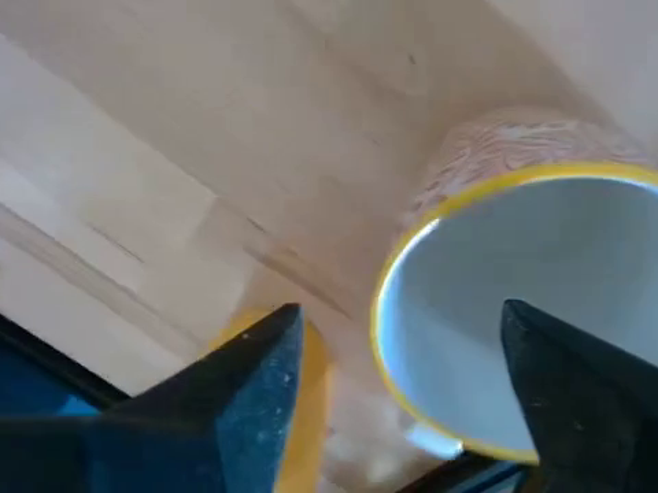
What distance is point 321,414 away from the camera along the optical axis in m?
0.23

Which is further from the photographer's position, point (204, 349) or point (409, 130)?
point (204, 349)

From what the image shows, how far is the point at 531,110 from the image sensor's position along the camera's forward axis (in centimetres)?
17.0

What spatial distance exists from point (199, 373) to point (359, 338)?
18.8cm

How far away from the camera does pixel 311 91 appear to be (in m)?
0.19

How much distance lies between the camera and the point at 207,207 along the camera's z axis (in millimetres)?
235

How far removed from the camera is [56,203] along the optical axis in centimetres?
26.2

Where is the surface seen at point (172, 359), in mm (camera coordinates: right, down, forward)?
(-104, 75, 305)

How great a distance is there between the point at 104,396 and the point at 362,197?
0.25 meters

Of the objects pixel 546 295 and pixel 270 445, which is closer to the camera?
pixel 270 445

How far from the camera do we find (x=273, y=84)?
7.64 inches

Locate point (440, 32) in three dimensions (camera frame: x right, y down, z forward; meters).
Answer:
(0.043, -0.082, 0.166)

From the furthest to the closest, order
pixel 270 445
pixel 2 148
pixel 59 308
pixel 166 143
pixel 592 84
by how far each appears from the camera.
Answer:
pixel 59 308 > pixel 2 148 > pixel 166 143 > pixel 592 84 > pixel 270 445

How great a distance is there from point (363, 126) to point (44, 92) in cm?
16.0

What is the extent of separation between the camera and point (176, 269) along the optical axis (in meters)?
0.26

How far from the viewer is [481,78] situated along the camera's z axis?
6.69 inches

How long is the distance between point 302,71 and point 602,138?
0.408 feet

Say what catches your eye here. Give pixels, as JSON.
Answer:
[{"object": "speckled cream mug", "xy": [568, 296]}]
